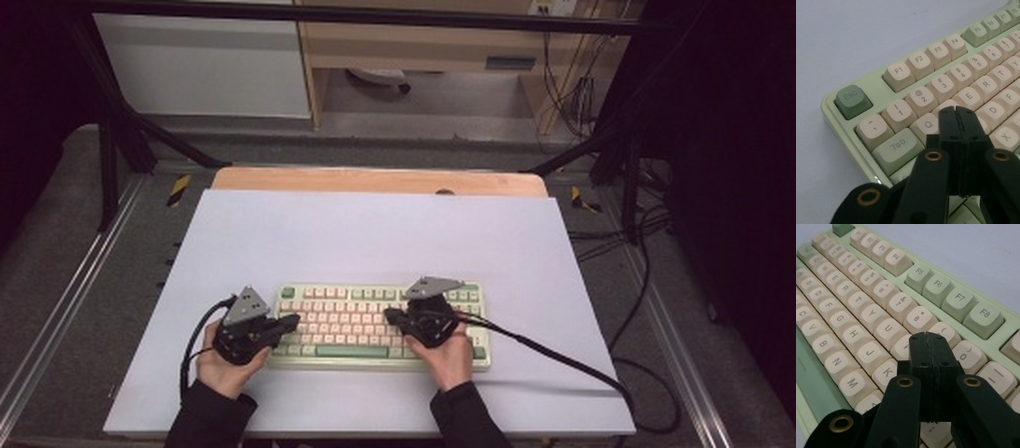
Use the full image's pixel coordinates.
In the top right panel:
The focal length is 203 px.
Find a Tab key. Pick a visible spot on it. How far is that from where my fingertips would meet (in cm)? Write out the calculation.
Where the fingertips would meet: pixel (950, 125), depth ≈ 11.4 cm
Tab key: pixel (898, 147), depth ≈ 11.9 cm
Forward = object depth − fingertip depth = 11.9 − 11.4 = 0.5 cm
Right of the fingertips ≈ -3.0 cm
Down from the fingertips ≈ 1.3 cm
Total distance = √(forward² + right² + down²) = √(0.5² + (-3.0)² + 1.3²) = 3.3 cm
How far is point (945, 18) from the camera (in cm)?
25.8
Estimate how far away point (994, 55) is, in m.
0.168
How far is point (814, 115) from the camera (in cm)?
16.5
